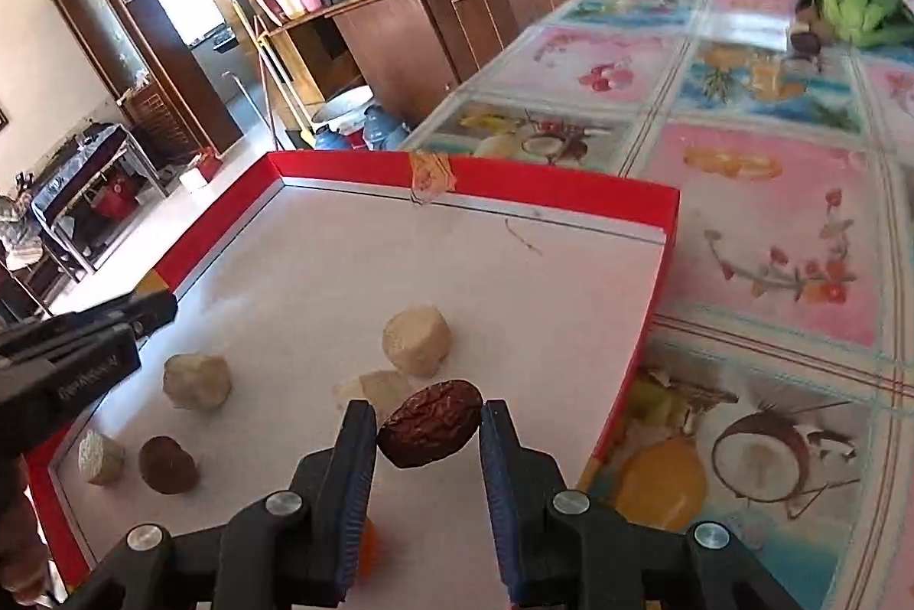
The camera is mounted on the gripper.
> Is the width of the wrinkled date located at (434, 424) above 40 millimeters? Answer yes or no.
no
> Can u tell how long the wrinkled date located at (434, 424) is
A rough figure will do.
around 30 millimeters
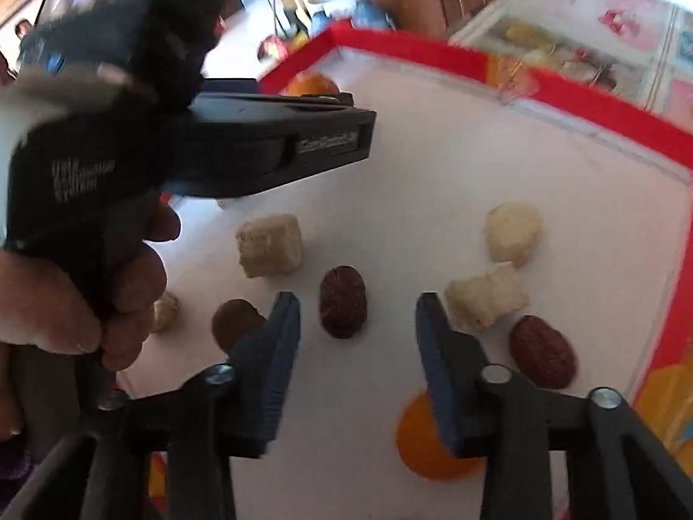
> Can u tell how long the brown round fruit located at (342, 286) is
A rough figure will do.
around 28 millimeters
